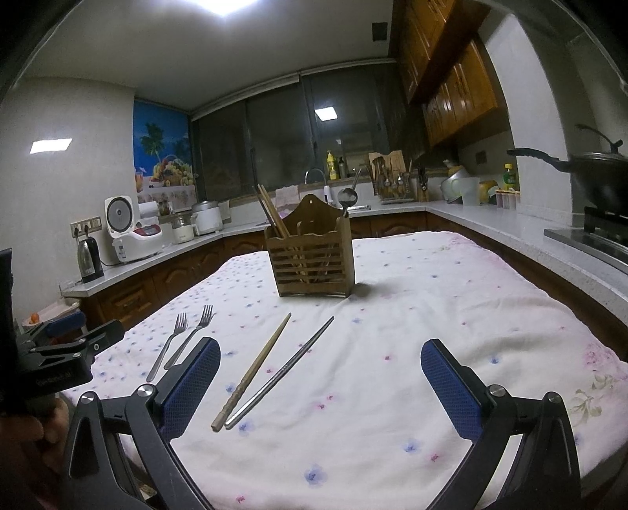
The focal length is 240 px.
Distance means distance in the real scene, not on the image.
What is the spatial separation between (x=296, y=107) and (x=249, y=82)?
0.579 metres

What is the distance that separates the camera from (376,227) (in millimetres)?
1448

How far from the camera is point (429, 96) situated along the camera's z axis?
138.4 cm

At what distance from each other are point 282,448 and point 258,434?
0.027 meters

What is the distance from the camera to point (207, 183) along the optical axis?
2323 mm

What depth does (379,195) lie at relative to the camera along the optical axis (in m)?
1.738

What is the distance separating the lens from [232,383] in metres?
0.235

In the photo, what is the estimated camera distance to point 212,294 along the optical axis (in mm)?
537

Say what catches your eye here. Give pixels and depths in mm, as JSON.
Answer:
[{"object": "holder", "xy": [312, 259], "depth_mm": 421}]

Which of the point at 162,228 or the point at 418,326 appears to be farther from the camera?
the point at 162,228

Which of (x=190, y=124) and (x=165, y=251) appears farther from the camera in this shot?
(x=190, y=124)

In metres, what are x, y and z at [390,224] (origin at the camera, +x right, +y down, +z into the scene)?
(0.440, -0.272, 1.425)

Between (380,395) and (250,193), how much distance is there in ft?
7.724

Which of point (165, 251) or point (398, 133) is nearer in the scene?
point (165, 251)

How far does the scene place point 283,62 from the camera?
1566mm

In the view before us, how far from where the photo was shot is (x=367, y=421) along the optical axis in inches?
6.57

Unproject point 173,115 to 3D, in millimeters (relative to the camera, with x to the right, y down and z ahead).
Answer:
(-1539, -1630, 1817)

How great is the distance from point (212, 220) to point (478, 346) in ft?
6.615
